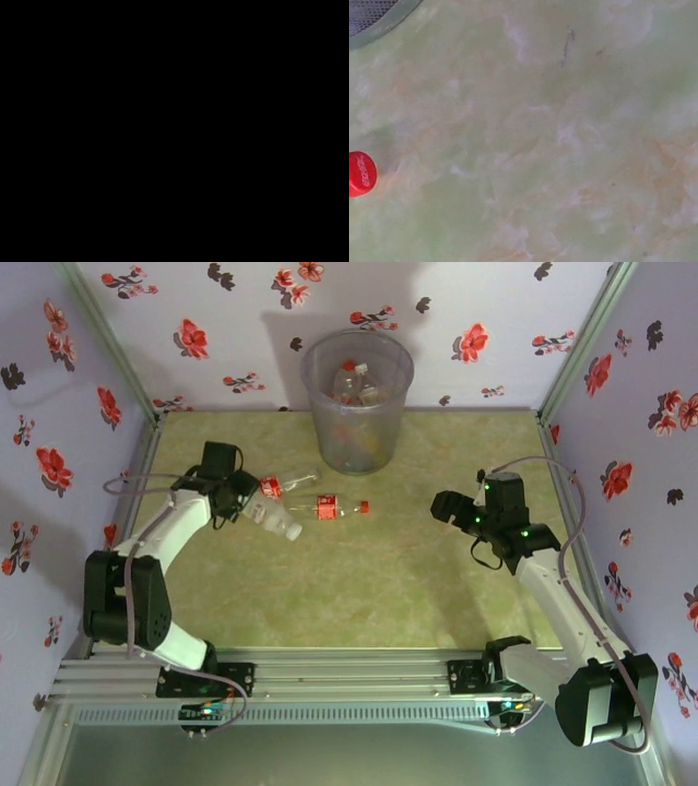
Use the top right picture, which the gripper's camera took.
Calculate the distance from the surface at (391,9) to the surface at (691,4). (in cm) 21.3 cm
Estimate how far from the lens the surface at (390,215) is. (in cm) 32.9 cm
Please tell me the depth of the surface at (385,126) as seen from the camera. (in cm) 35.2 cm
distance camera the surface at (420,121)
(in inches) 13.3 in
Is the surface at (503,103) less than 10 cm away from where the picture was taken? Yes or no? No
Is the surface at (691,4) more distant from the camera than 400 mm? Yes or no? No
